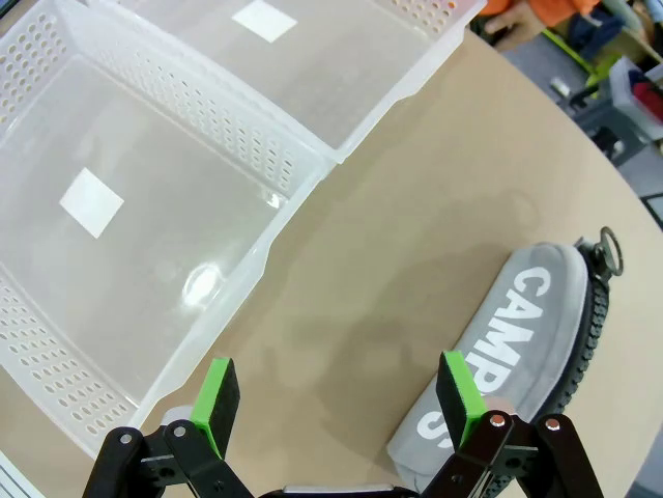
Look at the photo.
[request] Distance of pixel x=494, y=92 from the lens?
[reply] Close to 32 centimeters.
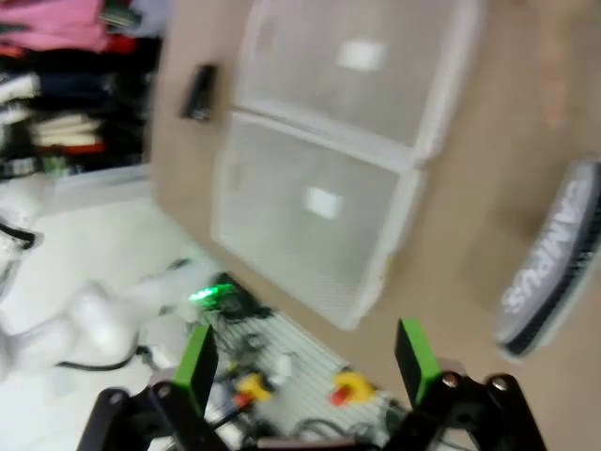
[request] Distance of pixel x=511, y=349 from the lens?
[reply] Close to 28 centimeters.
